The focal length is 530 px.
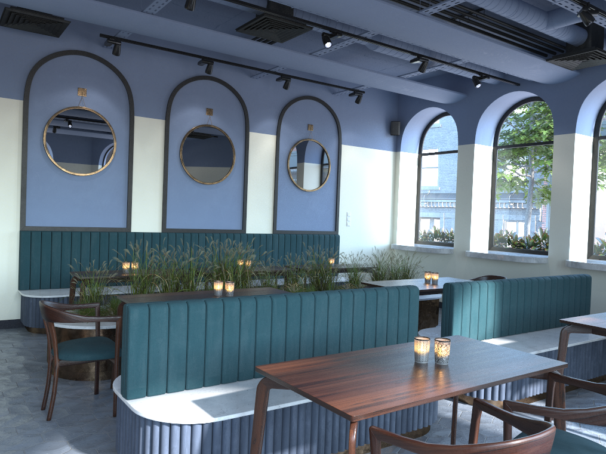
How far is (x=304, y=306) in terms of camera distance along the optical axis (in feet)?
11.2

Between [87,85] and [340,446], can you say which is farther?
[87,85]

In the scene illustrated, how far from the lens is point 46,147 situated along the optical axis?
6.36 metres

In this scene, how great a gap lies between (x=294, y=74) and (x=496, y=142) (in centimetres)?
343

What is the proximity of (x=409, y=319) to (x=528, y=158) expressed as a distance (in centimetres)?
519

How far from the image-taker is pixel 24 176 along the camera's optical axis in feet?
20.4

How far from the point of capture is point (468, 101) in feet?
27.6

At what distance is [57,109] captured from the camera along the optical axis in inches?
253

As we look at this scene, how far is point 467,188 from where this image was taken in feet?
27.6

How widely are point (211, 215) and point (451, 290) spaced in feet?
14.0

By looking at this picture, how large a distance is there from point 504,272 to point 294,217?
3297 mm

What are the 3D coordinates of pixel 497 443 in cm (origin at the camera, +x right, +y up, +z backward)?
(60, -67, -164)

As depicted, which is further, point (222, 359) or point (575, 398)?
point (575, 398)

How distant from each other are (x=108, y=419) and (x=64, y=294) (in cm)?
282

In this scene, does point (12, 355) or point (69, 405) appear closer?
point (69, 405)

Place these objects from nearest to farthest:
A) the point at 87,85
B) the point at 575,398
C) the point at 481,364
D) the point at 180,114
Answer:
the point at 481,364
the point at 575,398
the point at 87,85
the point at 180,114

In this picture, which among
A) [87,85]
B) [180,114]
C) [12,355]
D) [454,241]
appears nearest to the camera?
[12,355]

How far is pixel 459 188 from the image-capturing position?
8.54m

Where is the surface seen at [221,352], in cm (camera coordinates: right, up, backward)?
(-48, -73, -308)

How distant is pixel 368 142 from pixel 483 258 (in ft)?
9.24

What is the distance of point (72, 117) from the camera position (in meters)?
6.52

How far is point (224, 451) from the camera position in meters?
2.66

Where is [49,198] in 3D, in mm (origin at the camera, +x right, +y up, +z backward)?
(-3069, 347, -6425)
